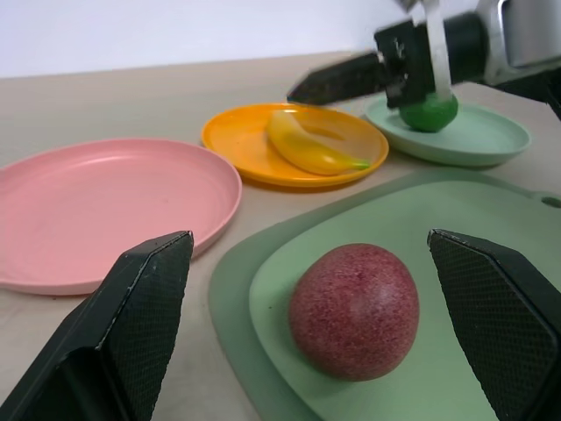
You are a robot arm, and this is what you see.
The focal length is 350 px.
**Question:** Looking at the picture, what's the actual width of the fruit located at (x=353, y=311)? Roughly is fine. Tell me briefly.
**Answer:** 6 cm or so.

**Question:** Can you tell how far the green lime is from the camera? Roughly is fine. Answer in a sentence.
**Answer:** It's roughly 40 cm from the lens.

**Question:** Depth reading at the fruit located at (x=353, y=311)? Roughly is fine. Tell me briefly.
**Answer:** Roughly 14 cm from the viewpoint.

